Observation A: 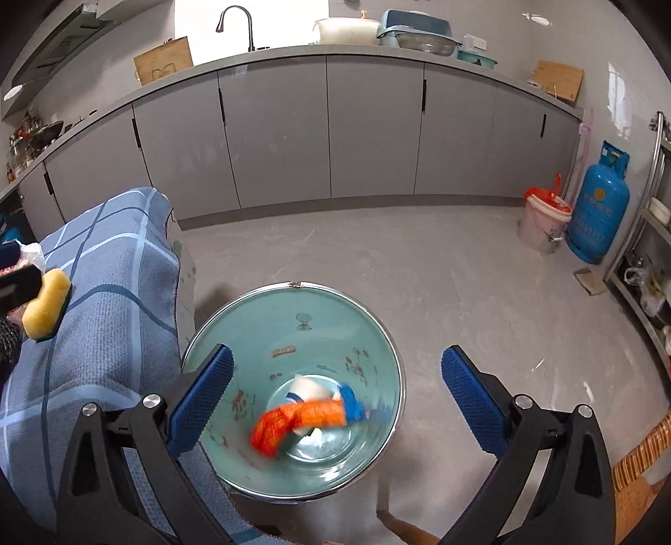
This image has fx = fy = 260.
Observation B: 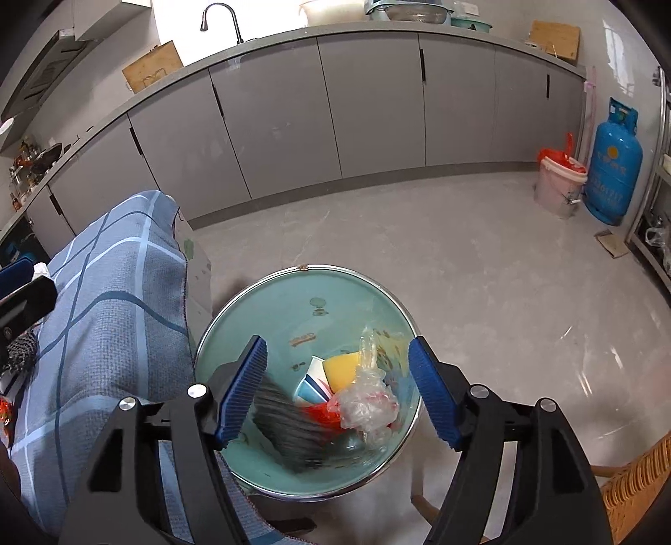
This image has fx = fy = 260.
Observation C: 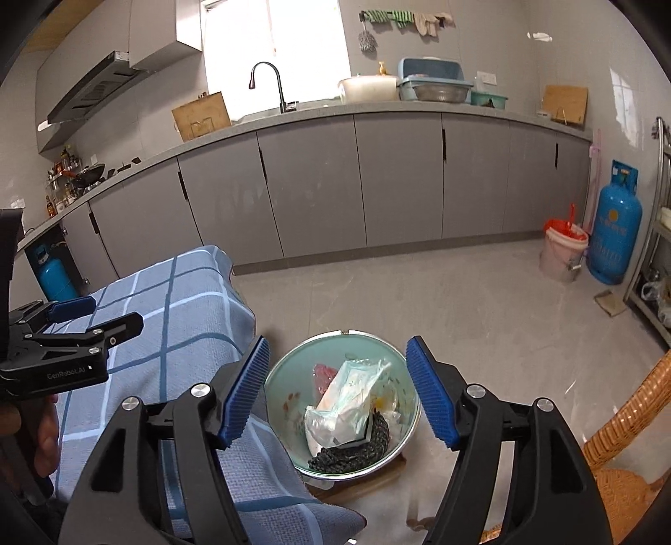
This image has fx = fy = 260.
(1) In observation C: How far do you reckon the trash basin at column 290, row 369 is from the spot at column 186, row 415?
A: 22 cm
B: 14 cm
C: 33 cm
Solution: C
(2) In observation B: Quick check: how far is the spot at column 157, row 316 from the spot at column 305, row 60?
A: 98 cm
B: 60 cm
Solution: A
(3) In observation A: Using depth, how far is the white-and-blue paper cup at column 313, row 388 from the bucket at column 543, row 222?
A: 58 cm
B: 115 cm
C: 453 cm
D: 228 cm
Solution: B
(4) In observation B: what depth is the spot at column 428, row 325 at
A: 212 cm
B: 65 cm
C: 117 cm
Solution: B
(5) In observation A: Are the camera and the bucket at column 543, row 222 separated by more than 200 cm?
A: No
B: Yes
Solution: A
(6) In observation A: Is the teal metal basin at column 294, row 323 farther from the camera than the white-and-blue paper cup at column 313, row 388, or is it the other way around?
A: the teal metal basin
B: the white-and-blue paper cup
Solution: B
